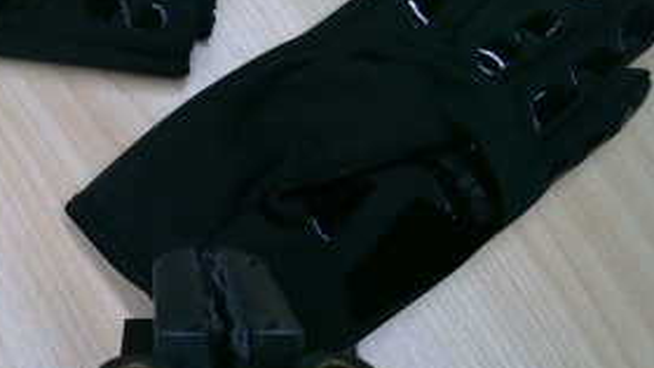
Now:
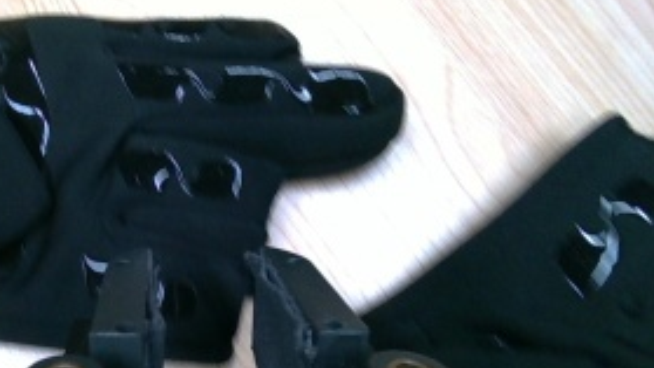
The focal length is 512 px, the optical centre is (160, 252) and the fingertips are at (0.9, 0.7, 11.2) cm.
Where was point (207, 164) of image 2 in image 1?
out of view
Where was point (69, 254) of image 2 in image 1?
out of view
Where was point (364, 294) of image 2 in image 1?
[278, 34]
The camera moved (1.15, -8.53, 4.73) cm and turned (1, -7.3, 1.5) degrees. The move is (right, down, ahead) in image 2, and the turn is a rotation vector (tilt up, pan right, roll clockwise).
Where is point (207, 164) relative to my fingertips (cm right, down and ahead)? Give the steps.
Match in image 1: out of view, so can't triangulate
Estimated depth ≈ 13.4 cm
Right of the camera = (x − centre x) × depth / focal length = (207 − 160) × 13.4 / 512 = 1.2 cm
Down from the camera = (y − centre y) × depth / focal length = (164 − 252) × 13.4 / 512 = -2.3 cm
From the fingertips = (right, down, depth) − fingertips = (1.2, -2.3, 13.4) − (0.9, 0.7, 11.2) = (0.3, -3.0, 2.2) cm
Between the fingers? no
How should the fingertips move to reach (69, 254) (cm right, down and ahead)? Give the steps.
Match in image 1: out of view, so can't triangulate
Estimated depth ≈ 12.3 cm
Right of the camera = (x − centre x) × depth / focal length = (69 − 160) × 12.3 / 512 = -2.2 cm
Down from the camera = (y − centre y) × depth / focal length = (254 − 252) × 12.3 / 512 = 0.0 cm
From the fingertips = (right, down, depth) − fingertips = (-2.2, 0.0, 12.3) − (0.9, 0.7, 11.2) = (-3.1, -0.7, 1.1) cm
Between the fingers? maybe
